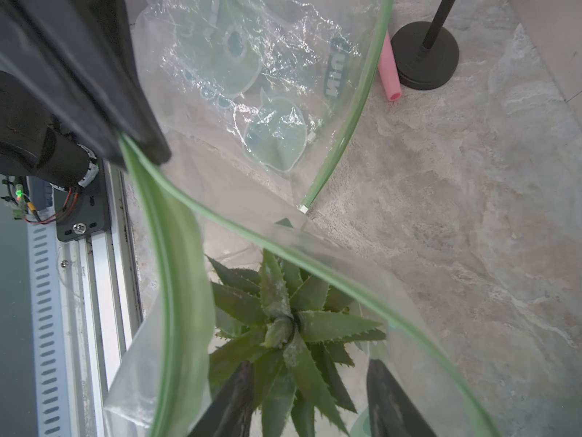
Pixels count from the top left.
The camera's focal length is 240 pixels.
[request] Tell me the gap between the fingertips and the pink tube. Tell me briefly.
[reply] roughly 43.1 cm
